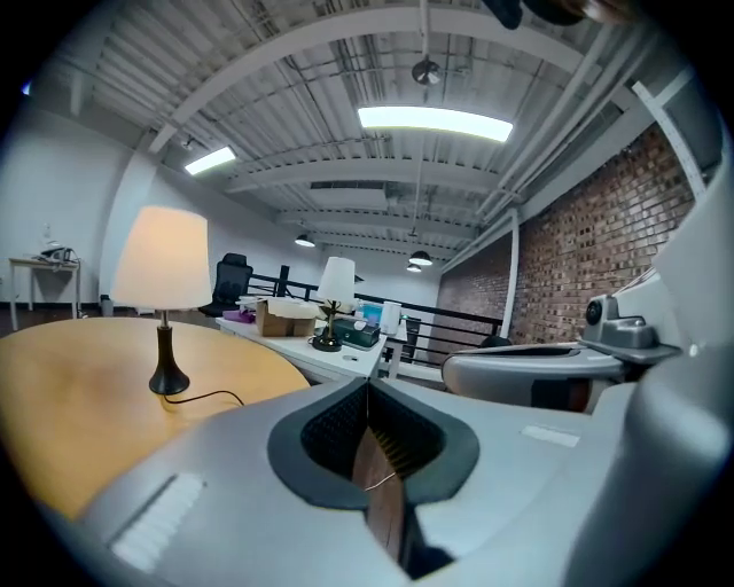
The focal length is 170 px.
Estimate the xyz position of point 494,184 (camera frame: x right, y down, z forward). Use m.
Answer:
(1.752, -1.463, 1.789)

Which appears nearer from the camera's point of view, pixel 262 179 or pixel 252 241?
pixel 262 179

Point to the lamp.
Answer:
[165,257]

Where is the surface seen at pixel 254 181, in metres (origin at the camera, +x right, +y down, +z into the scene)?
(-2.173, -2.151, 2.687)

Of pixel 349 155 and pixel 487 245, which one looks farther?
pixel 487 245

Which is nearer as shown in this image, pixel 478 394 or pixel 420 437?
pixel 420 437

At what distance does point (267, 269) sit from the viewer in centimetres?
479.6

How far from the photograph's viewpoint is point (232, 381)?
1.119ft

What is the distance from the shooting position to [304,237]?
13.379 ft

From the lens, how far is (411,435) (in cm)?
6.7

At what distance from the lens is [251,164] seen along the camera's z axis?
2425 mm

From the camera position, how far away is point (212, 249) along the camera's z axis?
119.64 inches

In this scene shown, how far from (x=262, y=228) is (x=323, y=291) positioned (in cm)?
484.2

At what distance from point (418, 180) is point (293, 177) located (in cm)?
203.8

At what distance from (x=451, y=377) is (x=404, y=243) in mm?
4943

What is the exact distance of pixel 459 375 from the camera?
0.101 meters

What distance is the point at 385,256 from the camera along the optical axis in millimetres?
5083

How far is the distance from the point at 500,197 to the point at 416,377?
293.0 centimetres
